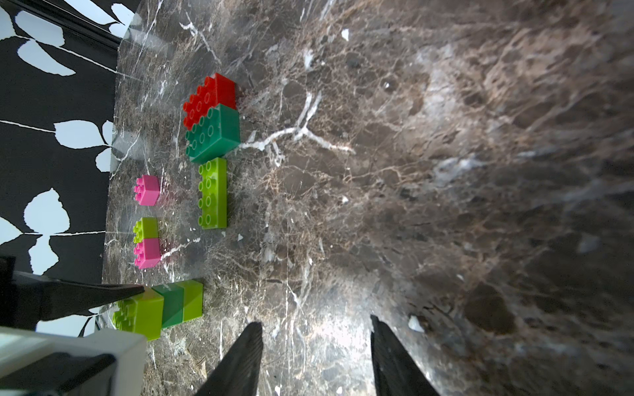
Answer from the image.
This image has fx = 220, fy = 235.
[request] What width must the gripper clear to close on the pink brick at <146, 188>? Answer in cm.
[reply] 3.7 centimeters
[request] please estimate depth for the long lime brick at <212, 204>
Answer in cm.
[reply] 21.0 centimeters
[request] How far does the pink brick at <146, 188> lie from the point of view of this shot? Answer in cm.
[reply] 32.8 centimeters
